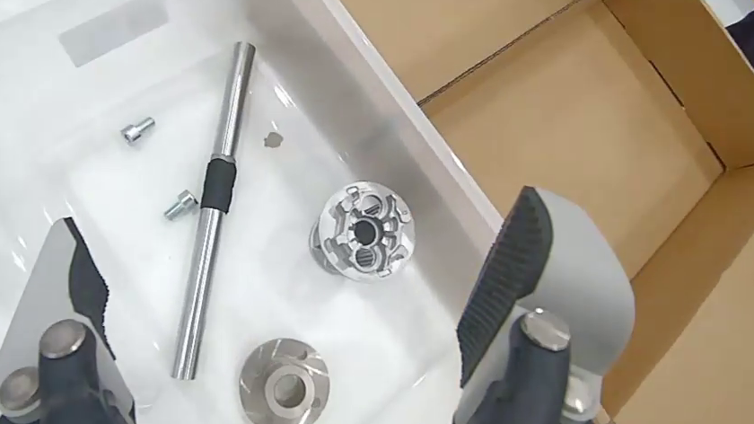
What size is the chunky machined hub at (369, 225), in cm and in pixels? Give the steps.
Physical size ≈ 5.8 cm
Endpoints: (344, 277), (388, 189)
Apparent size = √((388 − 344)² + (277 − 189)²) = 98 px
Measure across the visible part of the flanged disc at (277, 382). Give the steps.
Physical size ≈ 5.5 cm
Endpoints: (244, 361), (321, 410)
Apparent size = √((321 − 244)² + (410 − 361)²) = 91 px
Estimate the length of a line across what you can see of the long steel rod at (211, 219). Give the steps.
Physical size ≈ 21.9 cm
Endpoints: (178, 379), (248, 43)
Apparent size = √((248 − 178)² + (379 − 43)²) = 343 px
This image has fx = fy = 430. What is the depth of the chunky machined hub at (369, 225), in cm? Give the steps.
Depth = focal length × physical size / apparent size = 430 × 5.8 / 98 = 25.4 cm
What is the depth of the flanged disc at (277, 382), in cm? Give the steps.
Depth = focal length × physical size / apparent size = 430 × 5.5 / 91 = 26.0 cm
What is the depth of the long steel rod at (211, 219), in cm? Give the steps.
Depth = focal length × physical size / apparent size = 430 × 21.9 / 343 = 27.5 cm
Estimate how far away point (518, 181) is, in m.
0.339
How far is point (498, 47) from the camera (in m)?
0.359
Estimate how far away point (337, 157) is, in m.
0.312
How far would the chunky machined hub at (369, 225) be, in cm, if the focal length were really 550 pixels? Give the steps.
Depth = focal length × physical size / apparent size = 550 × 5.8 / 98 = 32.6 cm
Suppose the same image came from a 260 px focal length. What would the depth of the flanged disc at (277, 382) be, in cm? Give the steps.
Depth = focal length × physical size / apparent size = 260 × 5.5 / 91 = 15.7 cm
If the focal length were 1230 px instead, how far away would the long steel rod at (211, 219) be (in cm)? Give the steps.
Depth = focal length × physical size / apparent size = 1230 × 21.9 / 343 = 78.5 cm
